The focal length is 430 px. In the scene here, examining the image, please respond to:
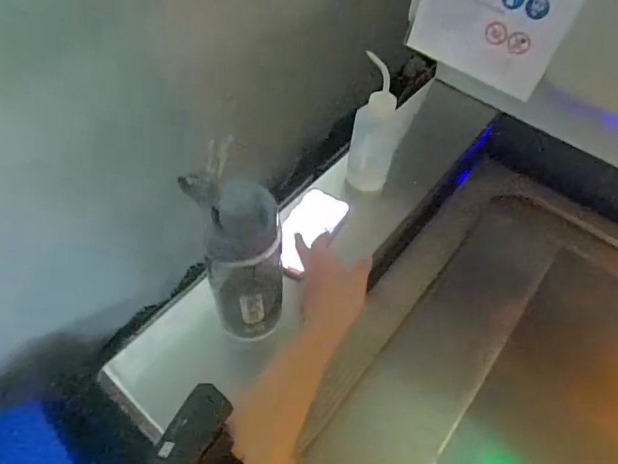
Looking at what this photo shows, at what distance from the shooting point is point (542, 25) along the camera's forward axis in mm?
571

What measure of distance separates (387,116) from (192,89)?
84.6 cm

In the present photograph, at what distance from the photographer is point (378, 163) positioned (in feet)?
2.325

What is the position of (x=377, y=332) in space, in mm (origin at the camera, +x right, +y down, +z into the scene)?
(109, 161, 691)

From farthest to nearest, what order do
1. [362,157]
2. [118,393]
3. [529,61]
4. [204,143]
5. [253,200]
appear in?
[253,200] > [204,143] > [362,157] > [529,61] > [118,393]

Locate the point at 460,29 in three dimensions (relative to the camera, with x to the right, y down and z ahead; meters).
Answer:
(0.231, -0.307, 0.659)

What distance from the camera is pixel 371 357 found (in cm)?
68.0

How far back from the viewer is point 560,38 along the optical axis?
56.6 cm

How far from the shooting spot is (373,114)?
0.666 meters

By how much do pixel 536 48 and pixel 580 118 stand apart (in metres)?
0.410

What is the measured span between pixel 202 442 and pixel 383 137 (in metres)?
0.510

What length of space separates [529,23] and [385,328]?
1.577 ft

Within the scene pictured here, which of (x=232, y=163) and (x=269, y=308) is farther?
(x=232, y=163)

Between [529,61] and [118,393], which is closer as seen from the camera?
[118,393]

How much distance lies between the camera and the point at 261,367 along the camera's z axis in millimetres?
672

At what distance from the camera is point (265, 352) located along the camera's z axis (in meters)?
0.674

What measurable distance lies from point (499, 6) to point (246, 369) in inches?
25.26

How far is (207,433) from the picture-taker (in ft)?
1.148

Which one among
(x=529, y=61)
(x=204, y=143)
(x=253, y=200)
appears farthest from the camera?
(x=253, y=200)

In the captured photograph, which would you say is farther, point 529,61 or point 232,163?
point 232,163

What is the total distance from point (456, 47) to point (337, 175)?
279 millimetres

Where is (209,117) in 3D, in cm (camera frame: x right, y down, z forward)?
(-32.6, -37.4, 142.1)

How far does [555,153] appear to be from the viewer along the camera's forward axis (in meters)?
0.929
